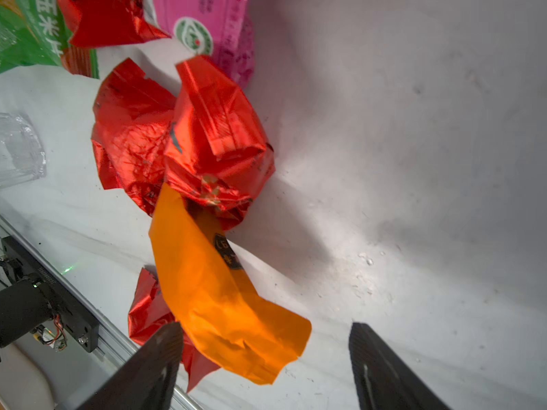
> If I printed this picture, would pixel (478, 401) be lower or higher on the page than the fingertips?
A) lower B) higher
A) lower
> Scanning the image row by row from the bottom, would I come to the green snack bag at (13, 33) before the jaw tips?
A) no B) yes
A) no
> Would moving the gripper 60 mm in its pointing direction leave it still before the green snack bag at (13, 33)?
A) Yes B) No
A) Yes
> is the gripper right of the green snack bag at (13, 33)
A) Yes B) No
A) Yes
